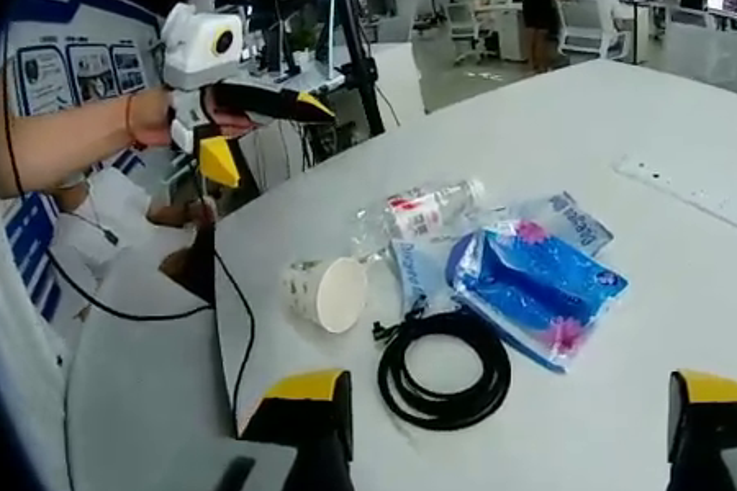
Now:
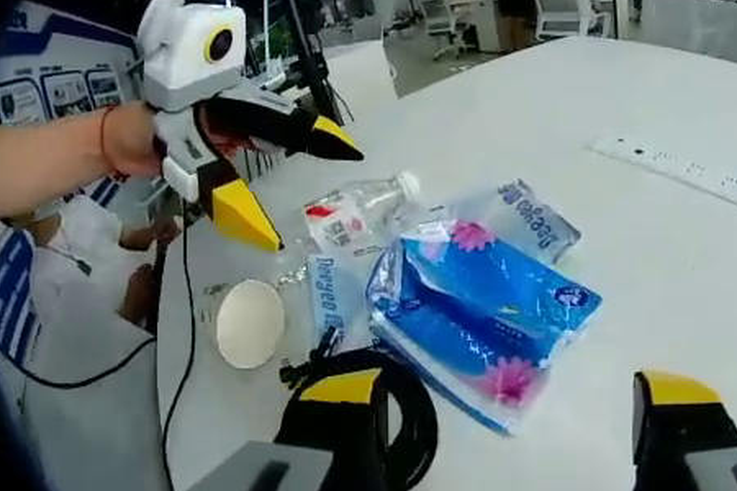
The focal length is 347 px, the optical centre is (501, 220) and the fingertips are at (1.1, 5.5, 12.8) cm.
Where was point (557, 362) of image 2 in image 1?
[600, 322]
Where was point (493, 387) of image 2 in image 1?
[553, 338]
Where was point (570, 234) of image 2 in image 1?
[605, 236]
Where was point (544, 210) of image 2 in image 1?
[586, 217]
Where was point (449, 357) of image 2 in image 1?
[519, 318]
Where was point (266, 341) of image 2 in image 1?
[355, 308]
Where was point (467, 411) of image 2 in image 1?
[532, 357]
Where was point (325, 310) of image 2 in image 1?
[411, 283]
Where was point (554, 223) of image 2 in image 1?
[594, 227]
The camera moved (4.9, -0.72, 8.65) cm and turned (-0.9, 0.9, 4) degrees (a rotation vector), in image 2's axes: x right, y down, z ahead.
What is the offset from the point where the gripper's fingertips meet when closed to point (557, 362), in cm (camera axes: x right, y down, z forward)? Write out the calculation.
In image 1: (600, 322)
Lens distortion: small
With the camera's turn undone = (600, 322) rotated by (0.9, -0.9, -4) degrees = (600, 309)
Shift in y = 309 − 362 = -53 px
Pixels from centre = 309 − 220 = 89 px
Depth = (focal length × move down − pixels from centre × move ahead) / shift = (347 × (-0.72) − 89 × 8.65) / (-53) = (-249.84 − 769.85) / (-53) = -1019.69 / (-53) = 19.2 cm
Right of the camera ≈ 3.3 cm
Down from the camera ≈ 8.5 cm
Offset = (right, down, depth) − fingertips = (3.3, 8.5, 19.2) − (1.1, 5.5, 12.8) = (2.2, 3.0, 6.4) cm
Is that point where the fingertips would close? no
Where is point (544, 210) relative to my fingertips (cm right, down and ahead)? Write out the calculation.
In image 1: (586, 217)
Lens distortion: small
With the camera's turn undone = (586, 217) rotated by (0.9, -0.9, -4) degrees = (580, 206)
Shift in x = 580 − 544 = 36 px
Pixels from centre = 580 − 501 = 79 px
Depth = (focal length × move right − pixels from centre × move ahead) / shift = (347 × 4.9 − 79 × 8.65) / 36 = (1700.3 − 683.35) / 36 = 1016.95 / 36 = 28.2 cm
Right of the camera = (x − centre x) × depth / focal length = (544 − 501) × 28.2 / 347 = 3.5 cm
Down from the camera = (y − centre y) × depth / focal length = (210 − 220) × 28.2 / 347 = -0.8 cm
Offset = (right, down, depth) − fingertips = (3.5, -0.8, 28.2) − (1.1, 5.5, 12.8) = (2.4, -6.3, 15.4) cm
Is that point where the fingertips would close? no
